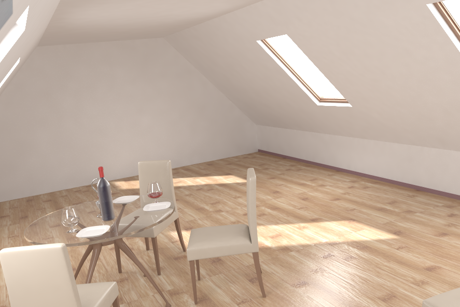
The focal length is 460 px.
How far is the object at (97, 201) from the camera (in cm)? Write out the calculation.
Opposite edges: (94, 178), (97, 217)
Physical size ≈ 32.2 cm
Size in the image = √((97 − 94)² + (217 − 178)²) = 39 px
Distance from the camera = focal length × physical size ÷ size in the image = 460 × 32.2 ÷ 39 = 379.8 cm
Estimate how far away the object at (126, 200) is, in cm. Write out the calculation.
Opposite edges: (113, 200), (138, 198)
Physical size ≈ 23.2 cm
Size in the image = √((138 − 113)² + (200 − 198)²) = 25 px
Distance from the camera = focal length × physical size ÷ size in the image = 460 × 23.2 ÷ 25 = 426.9 cm
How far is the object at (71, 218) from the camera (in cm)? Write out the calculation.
Opposite edges: (70, 206), (70, 233)
Physical size ≈ 20.0 cm
Size in the image = 233 − 206 = 27 px
Distance from the camera = focal length × physical size ÷ size in the image = 460 × 20.0 ÷ 27 = 340.7 cm
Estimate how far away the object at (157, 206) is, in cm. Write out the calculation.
Opposite edges: (143, 208), (170, 204)
Physical size ≈ 23.3 cm
Size in the image = √((170 − 143)² + (208 − 204)²) = 27 px
Distance from the camera = focal length × physical size ÷ size in the image = 460 × 23.3 ÷ 27 = 397.0 cm
